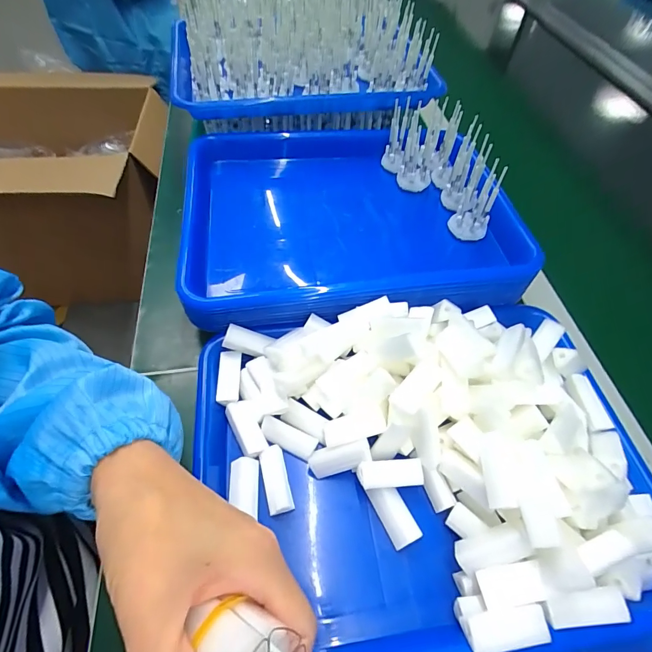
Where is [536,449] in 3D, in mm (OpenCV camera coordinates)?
(132, 77, 241)

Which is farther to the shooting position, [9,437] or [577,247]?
[577,247]

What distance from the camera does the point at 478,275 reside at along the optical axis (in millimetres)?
340

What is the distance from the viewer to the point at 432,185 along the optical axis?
0.446 meters

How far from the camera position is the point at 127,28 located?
1.133 meters

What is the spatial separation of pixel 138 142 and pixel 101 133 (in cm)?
10.6

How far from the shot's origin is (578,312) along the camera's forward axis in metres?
2.021

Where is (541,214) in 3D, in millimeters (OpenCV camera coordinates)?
(1117, -580, 1997)

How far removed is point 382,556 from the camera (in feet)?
0.879

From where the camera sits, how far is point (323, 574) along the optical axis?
26.0cm

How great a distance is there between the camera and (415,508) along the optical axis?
28.8 centimetres

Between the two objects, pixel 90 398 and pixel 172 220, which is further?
pixel 172 220

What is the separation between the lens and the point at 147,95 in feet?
3.645

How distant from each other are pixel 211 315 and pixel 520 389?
248 mm

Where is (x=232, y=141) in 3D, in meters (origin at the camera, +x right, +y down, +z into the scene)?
(-0.107, -0.213, 0.443)

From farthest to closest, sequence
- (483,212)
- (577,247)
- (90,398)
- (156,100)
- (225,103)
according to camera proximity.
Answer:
(577,247) → (156,100) → (225,103) → (483,212) → (90,398)

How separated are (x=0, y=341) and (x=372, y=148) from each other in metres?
0.407

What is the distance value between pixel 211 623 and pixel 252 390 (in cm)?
17.8

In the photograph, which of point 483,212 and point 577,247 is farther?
point 577,247

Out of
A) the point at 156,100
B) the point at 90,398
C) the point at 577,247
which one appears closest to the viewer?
the point at 90,398

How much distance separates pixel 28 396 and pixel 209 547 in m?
0.139

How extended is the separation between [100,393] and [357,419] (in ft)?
0.564

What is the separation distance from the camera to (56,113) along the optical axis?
44.91 inches
